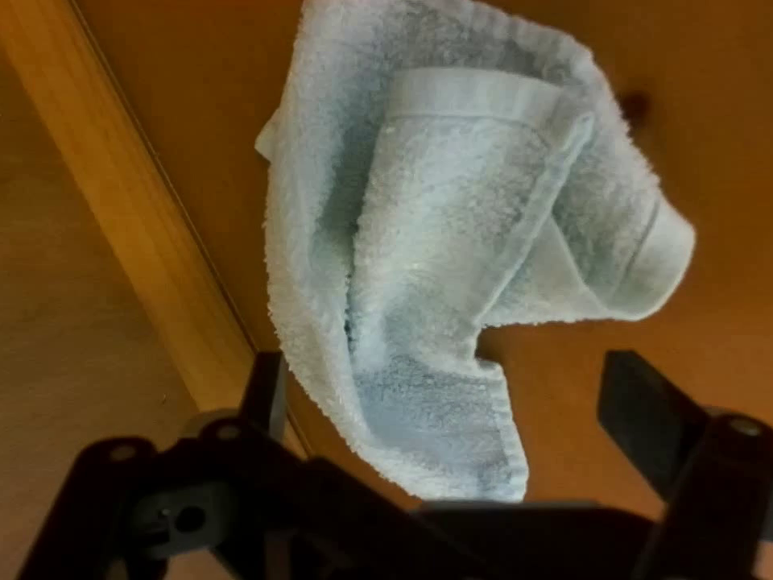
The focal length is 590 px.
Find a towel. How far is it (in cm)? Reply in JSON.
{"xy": [452, 217], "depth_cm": 18.7}
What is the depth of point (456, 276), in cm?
19.8
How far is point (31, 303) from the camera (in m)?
0.244
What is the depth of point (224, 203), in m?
0.281
